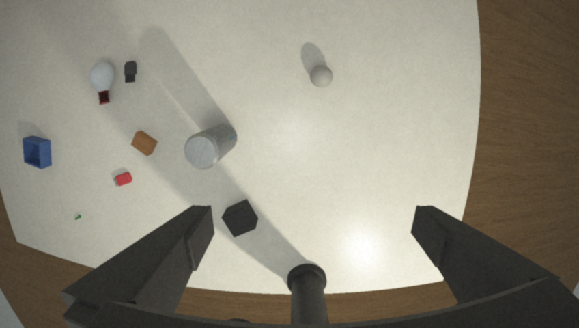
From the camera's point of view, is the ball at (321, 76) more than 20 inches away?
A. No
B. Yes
A

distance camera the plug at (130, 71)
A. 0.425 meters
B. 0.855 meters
A

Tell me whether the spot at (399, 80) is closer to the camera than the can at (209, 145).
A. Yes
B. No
B

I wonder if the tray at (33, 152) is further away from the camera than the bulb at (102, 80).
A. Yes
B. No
A

